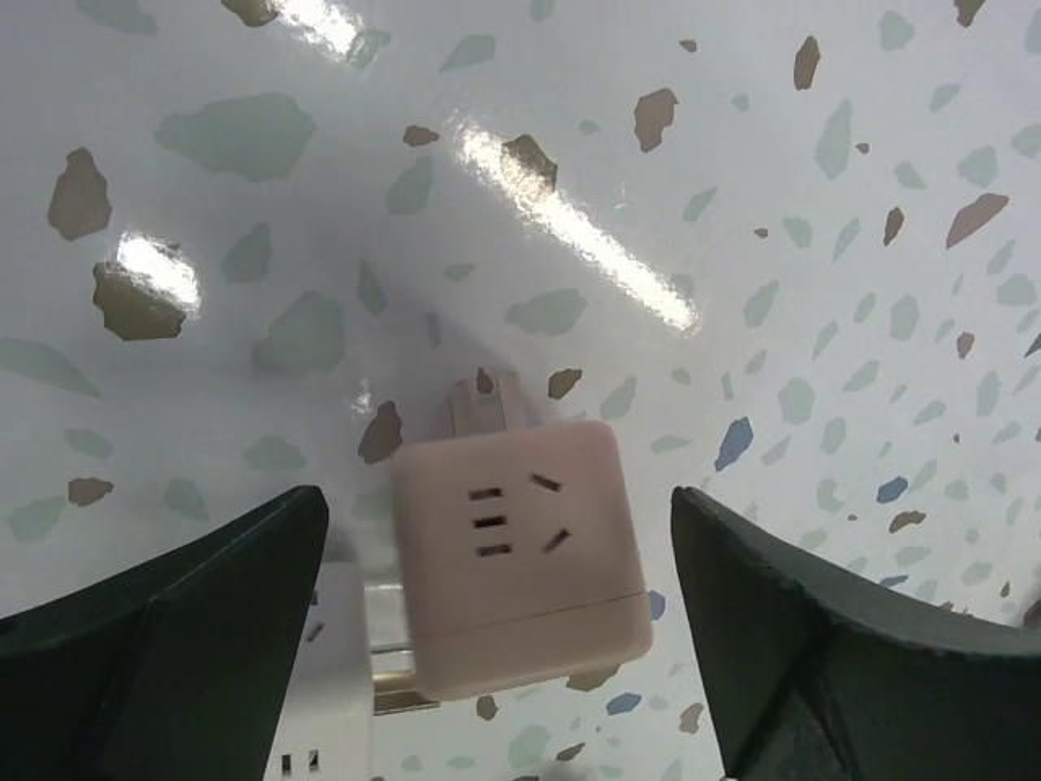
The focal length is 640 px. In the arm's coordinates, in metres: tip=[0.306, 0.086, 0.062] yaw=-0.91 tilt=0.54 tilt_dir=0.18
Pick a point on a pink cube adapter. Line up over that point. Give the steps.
Pink cube adapter: pixel (521, 554)
Going straight down, the gripper lands at: (495, 500)
Error right in the picture ≈ 0.003 m
Error up in the picture ≈ -0.009 m
Picture right, in the arm's axes = (cos(yaw), sin(yaw)) = (cos(-0.91), sin(-0.91)) = (0.614, -0.790)
Picture up, in the arm's axes = (-sin(yaw), cos(yaw)) = (0.790, 0.614)
Move = error right × picture right + error up × picture up = 0.003 × (0.614, -0.790) + (-0.009) × (0.790, 0.614) = (-0.005, -0.008) m
Target = tip + move = (0.306, 0.086) + (-0.005, -0.008) = (0.301, 0.078) m
Length of the move = √((-0.005)² + (-0.008)²) = 0.009 m
Lined up before the move (within 0.02 m)? 0.009 < 0.02, so yes
